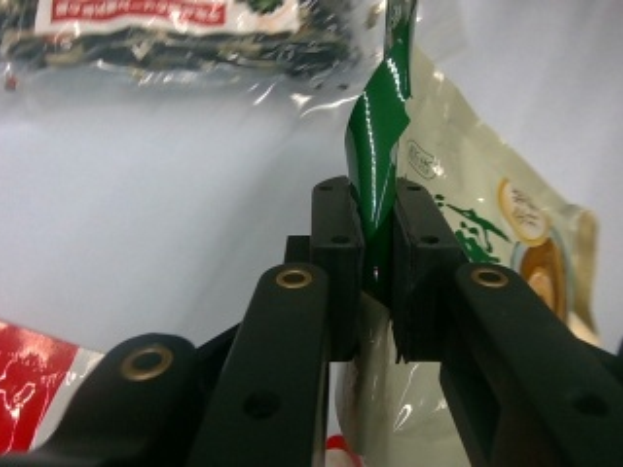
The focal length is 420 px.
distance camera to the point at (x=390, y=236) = 98 millimetres
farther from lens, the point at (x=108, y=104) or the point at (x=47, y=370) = the point at (x=108, y=104)
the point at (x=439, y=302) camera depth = 85 millimetres
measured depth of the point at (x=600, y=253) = 191 millimetres
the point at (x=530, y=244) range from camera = 154 millimetres
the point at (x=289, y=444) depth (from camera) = 47 millimetres
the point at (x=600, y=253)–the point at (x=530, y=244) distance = 66 millimetres
